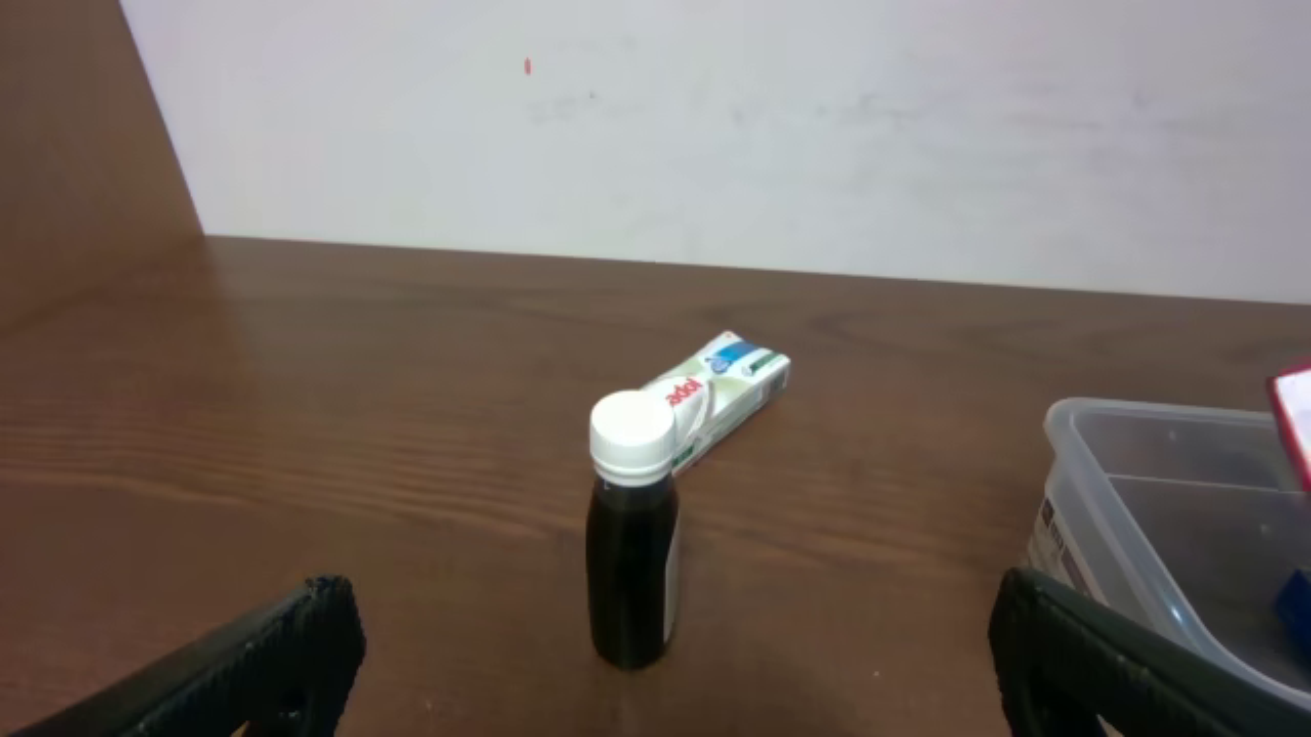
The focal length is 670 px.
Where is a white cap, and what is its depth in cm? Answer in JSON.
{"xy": [629, 416], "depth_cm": 23.1}
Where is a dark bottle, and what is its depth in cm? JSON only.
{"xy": [636, 498], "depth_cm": 23.4}
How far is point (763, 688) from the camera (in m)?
0.264
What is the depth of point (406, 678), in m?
0.265
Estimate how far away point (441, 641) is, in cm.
27.9
